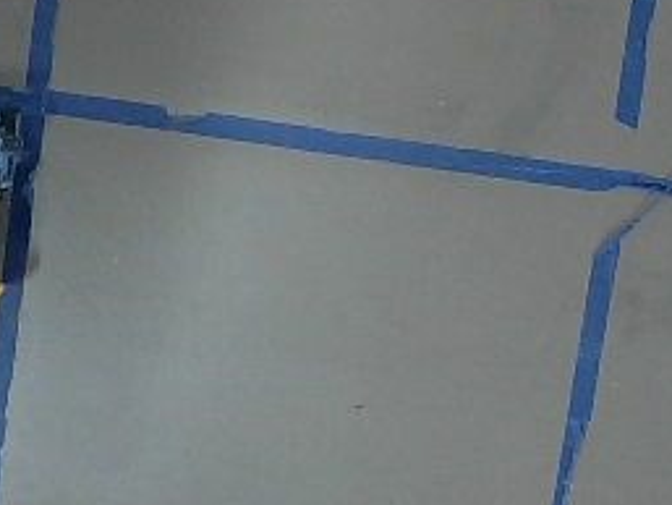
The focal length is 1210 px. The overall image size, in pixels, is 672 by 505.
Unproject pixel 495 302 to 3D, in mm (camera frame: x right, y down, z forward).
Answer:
(67, 21, 505)

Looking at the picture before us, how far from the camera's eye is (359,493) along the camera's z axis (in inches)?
20.48

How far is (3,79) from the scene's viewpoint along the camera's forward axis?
508mm

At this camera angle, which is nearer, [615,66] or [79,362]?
[615,66]

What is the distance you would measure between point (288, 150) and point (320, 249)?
0.043 meters

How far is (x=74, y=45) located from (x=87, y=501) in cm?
19.2

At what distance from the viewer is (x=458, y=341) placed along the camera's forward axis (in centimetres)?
50.9

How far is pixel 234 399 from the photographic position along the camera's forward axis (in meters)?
0.519

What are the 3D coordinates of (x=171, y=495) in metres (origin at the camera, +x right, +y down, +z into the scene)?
(-0.069, 0.102, 0.526)

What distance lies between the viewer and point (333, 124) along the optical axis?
50.0cm

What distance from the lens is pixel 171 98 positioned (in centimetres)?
50.4

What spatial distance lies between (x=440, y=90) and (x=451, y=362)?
0.114 m

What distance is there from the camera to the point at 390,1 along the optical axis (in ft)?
1.613

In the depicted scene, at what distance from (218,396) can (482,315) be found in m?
0.116

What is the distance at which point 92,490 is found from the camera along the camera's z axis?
0.528 meters

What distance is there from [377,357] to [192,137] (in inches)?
4.71

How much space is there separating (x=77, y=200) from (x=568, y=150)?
0.673ft

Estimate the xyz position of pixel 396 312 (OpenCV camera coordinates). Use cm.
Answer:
(2.5, 2.5, 50.9)

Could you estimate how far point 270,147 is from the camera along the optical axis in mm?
503
